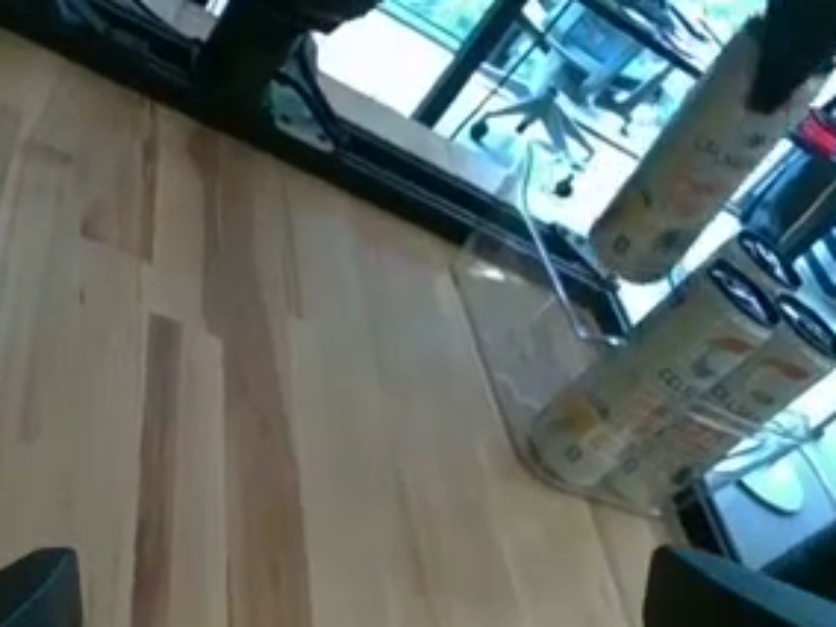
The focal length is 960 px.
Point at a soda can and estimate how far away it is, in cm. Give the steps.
Position in the image: (793, 360)
Edges: (643, 502), (821, 317)
Size in the image = sqrt((821 - 643)**2 + (502 - 317)**2) = 257 px
Real size ~ 16.0 cm
Distance = focal length * real size / size in the image = 960 * 16.0 / 257 = 59.8 cm
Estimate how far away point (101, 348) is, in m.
0.477
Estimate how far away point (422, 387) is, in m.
0.611
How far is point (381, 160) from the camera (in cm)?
77.1
